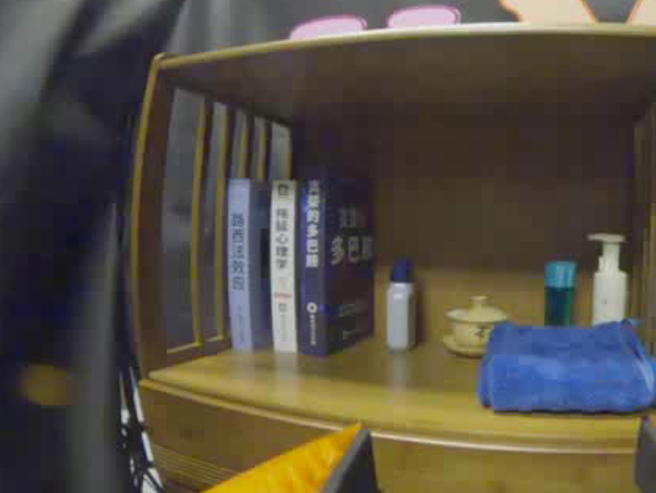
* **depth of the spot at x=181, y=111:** 95.3 cm.
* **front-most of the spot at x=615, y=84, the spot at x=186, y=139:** The spot at x=615, y=84.
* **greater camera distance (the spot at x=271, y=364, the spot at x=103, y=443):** The spot at x=103, y=443.
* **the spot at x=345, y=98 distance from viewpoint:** 64.7 cm.
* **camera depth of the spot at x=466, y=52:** 44.5 cm.
